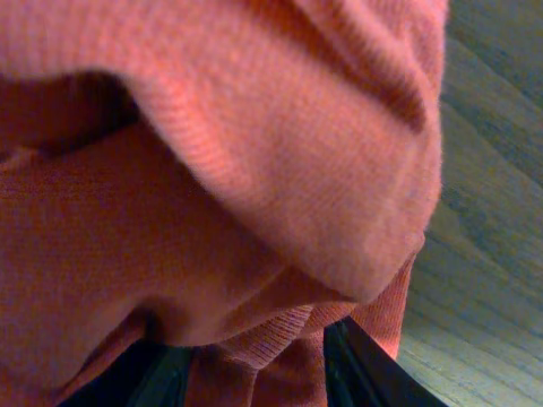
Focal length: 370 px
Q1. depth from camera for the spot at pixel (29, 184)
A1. From the lens, the spot at pixel (29, 184) is about 6.0 centimetres away.

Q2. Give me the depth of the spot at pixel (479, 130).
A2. The camera is separated from the spot at pixel (479, 130) by 8.9 centimetres.

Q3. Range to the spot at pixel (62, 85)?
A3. The spot at pixel (62, 85) sits 5.8 centimetres from the camera.

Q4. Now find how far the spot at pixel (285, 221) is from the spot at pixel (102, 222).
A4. The Euclidean distance from the spot at pixel (102, 222) to the spot at pixel (285, 221) measures 3.0 centimetres.

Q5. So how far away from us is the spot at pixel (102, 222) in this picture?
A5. The picture puts the spot at pixel (102, 222) at a depth of 6.0 centimetres.

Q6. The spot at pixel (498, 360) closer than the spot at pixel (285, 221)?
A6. no

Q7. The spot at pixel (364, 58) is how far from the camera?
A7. The z-distance from the camera to the spot at pixel (364, 58) is 6.1 centimetres.

